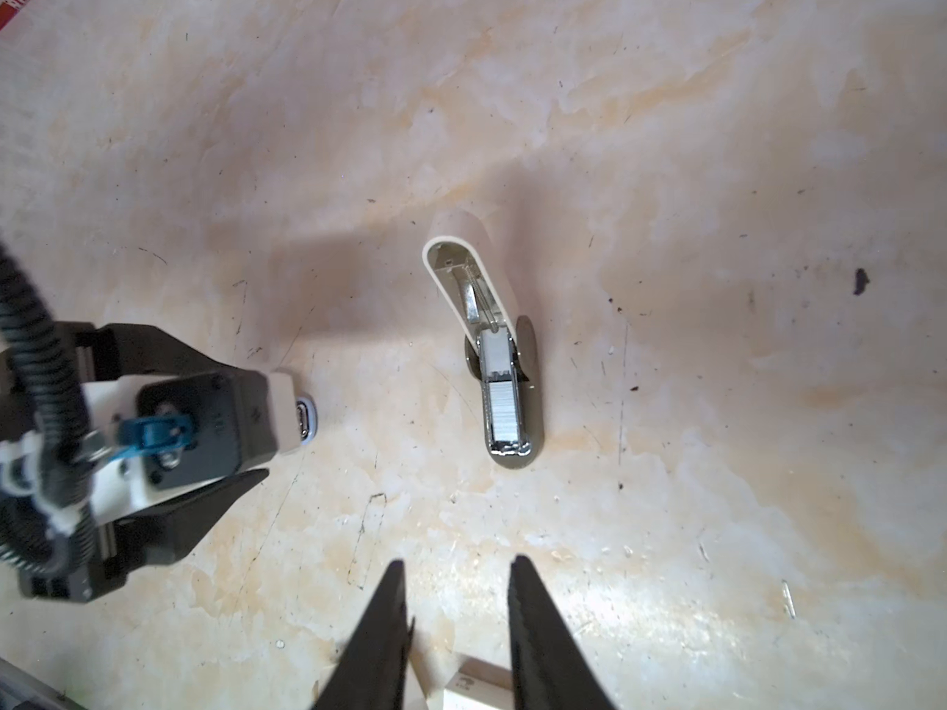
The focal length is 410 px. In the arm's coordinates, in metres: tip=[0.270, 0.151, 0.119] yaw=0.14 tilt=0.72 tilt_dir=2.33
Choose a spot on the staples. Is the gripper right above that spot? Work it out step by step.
Staples: pixel (503, 411)
Going straight down, the gripper lands at: (449, 588)
Offset right in the picture ≈ -0.018 m (measured parallel to the ground, though from here the point appears right of the landing spot)
Offset up in the picture ≈ 0.035 m
Picture right, in the arm's axes = (cos(yaw), sin(yaw)) = (cos(0.14), sin(0.14)) = (0.990, 0.140)
Picture up, in the arm's axes = (-sin(yaw), cos(yaw)) = (-0.140, 0.990)
Move = offset right · picture right + offset up · picture up = -0.018 · (0.990, 0.140) + 0.035 · (-0.140, 0.990) = (-0.023, 0.032) m
Target = tip + move = (0.270, 0.151) + (-0.023, 0.032) = (0.247, 0.183) m
Distance to move = √((-0.023)² + 0.032²) = 0.039 m
Lined up (within 0.02 m)? 0.039 ≥ 0.02, so no
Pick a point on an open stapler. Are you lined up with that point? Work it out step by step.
Open stapler: pixel (501, 374)
Going straight down, the gripper lands at: (449, 588)
Offset right in the picture ≈ -0.018 m (measured parallel to the ground, though from here the point appears right of the landing spot)
Offset up in the picture ≈ 0.050 m
Picture right, in the arm's axes = (cos(yaw), sin(yaw)) = (cos(0.14), sin(0.14)) = (0.990, 0.140)
Picture up, in the arm's axes = (-sin(yaw), cos(yaw)) = (-0.140, 0.990)
Move = offset right · picture right + offset up · picture up = -0.018 · (0.990, 0.140) + 0.050 · (-0.140, 0.990) = (-0.025, 0.047) m
Target = tip + move = (0.270, 0.151) + (-0.025, 0.047) = (0.245, 0.198) m
Distance to move = √((-0.025)² + 0.047²) = 0.053 m
Lined up (within 0.02 m)? 0.053 ≥ 0.02, so no
